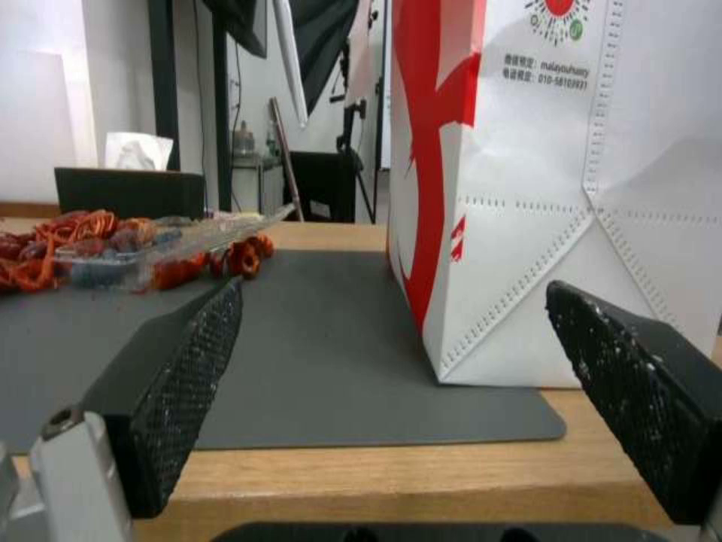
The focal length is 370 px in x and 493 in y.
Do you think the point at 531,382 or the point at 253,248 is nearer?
the point at 531,382

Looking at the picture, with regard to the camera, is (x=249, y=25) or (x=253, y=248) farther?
(x=249, y=25)

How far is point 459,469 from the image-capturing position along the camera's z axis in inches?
7.88

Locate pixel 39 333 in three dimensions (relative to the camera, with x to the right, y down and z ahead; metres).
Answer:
(-0.270, 0.038, 0.305)

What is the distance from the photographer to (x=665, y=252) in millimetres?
247

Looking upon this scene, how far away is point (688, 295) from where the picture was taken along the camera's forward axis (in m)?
0.251

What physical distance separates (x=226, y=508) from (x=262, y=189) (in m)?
1.853

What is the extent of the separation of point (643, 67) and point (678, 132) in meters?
0.041

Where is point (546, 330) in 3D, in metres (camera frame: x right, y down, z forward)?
(0.130, 0.030, 0.256)

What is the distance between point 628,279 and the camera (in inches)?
9.89

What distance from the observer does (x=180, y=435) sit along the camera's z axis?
8.4 cm

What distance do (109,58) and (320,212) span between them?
1.920 m

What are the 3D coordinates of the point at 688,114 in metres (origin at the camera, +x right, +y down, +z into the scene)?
(0.211, -0.078, 0.234)

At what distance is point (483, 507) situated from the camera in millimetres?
190

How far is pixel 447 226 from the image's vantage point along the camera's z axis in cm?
24.5

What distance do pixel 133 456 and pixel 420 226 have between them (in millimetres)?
256

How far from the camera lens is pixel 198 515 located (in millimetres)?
185

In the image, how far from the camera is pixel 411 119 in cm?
31.3

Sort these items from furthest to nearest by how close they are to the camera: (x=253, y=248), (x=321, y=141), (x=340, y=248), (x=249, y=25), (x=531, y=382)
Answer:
(x=321, y=141)
(x=249, y=25)
(x=340, y=248)
(x=253, y=248)
(x=531, y=382)

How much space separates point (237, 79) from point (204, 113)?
1.430m

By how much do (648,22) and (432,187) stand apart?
15.1cm

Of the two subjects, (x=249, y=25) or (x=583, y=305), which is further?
(x=249, y=25)

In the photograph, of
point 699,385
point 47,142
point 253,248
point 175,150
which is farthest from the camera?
point 175,150
